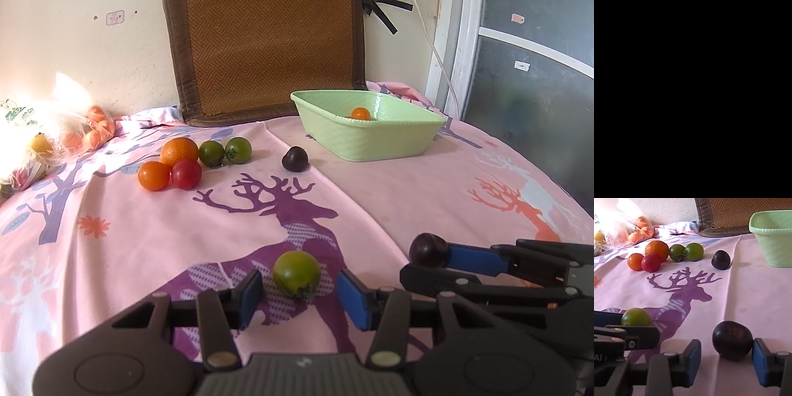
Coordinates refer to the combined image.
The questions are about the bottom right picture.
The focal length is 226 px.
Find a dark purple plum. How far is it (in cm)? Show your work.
Location: (732, 344)
Edge pixels: (724, 358), (739, 324)
Apparent span = √((739 − 724)² + (358 − 324)²) = 37 px
Physical span ≈ 2.4 cm
Distance = focal length × physical span / apparent span = 226 × 2.4 / 37 = 14.7 cm
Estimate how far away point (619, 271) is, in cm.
35.2
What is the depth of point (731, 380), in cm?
14.0
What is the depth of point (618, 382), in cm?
6.7
